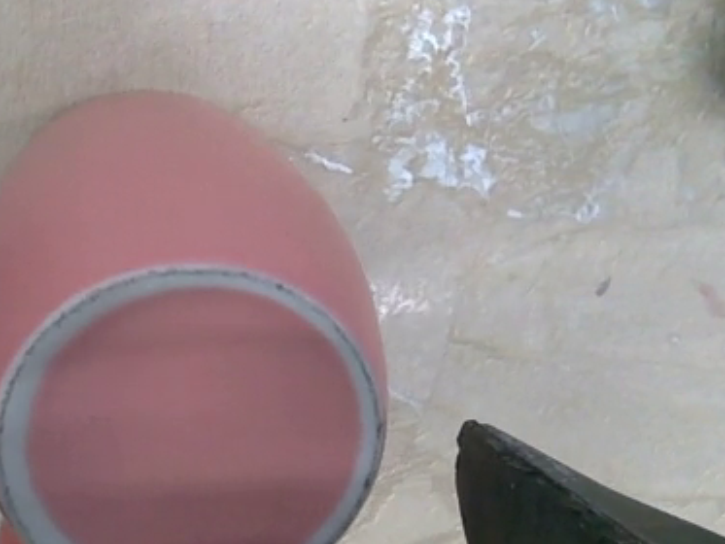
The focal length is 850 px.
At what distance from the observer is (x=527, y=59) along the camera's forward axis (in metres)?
0.226

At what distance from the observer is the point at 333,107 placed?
21.4cm

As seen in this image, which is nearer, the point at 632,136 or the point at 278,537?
the point at 278,537

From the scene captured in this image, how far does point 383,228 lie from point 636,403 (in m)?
0.101

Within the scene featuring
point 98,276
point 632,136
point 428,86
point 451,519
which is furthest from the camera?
point 451,519

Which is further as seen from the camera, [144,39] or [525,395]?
[525,395]

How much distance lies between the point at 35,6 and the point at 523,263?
0.142m

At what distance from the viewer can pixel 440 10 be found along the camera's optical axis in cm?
21.6

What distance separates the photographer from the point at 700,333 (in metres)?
0.268

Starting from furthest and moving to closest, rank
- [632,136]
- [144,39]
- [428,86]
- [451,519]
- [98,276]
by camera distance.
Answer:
1. [451,519]
2. [632,136]
3. [428,86]
4. [144,39]
5. [98,276]

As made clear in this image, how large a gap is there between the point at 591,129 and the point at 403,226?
55 mm

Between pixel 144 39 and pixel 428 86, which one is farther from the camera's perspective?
pixel 428 86

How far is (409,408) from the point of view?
247 mm

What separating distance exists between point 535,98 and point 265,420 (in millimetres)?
140

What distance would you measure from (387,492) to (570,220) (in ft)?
0.306

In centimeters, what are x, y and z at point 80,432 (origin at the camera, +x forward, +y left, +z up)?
(11.2, 3.9, -2.2)

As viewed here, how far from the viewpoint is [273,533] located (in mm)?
125

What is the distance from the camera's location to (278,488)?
0.124 m

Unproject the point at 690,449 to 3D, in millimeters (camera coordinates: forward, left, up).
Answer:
(281, -101, -56)

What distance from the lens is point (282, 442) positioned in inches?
4.79

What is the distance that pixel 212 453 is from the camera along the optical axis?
119 millimetres

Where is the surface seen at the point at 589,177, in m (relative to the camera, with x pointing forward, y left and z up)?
(0.241, -0.059, 0.025)
